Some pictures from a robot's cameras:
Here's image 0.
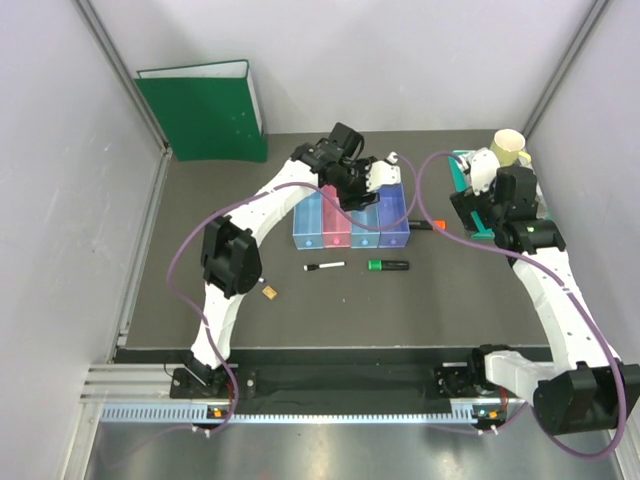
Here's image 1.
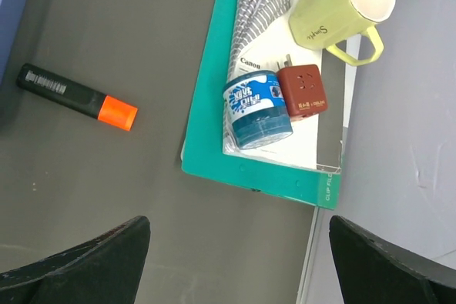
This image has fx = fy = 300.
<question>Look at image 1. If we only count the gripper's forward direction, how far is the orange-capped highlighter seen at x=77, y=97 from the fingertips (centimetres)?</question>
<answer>17.1</answer>
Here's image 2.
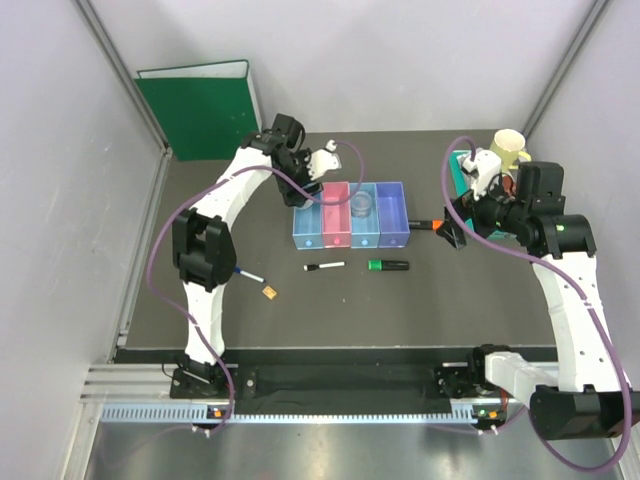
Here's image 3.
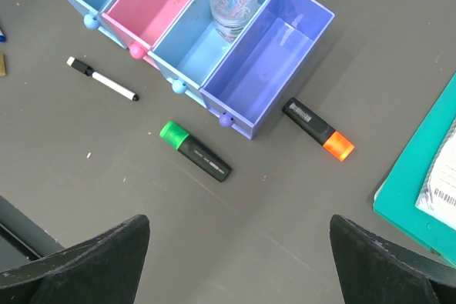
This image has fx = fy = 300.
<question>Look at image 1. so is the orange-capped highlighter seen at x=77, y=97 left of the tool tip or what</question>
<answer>yep</answer>
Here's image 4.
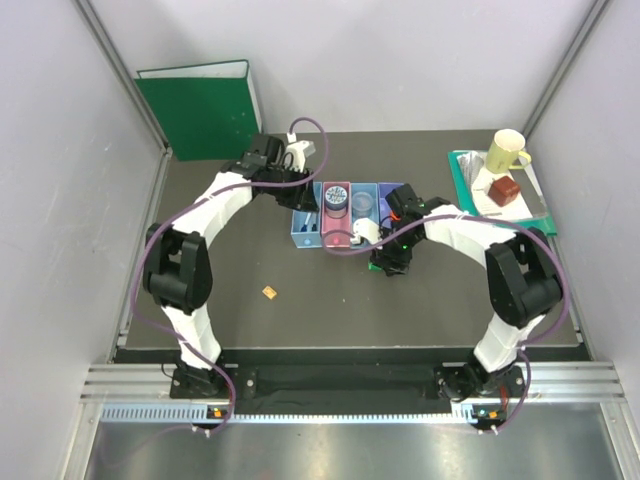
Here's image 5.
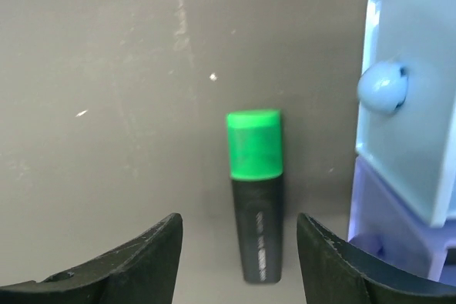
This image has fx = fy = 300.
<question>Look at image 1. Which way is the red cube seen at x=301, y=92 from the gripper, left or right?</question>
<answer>right</answer>
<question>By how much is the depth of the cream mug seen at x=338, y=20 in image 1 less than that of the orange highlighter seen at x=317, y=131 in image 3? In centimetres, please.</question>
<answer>5.3</answer>
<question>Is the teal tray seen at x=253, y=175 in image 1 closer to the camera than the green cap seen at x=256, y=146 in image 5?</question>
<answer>nope</answer>
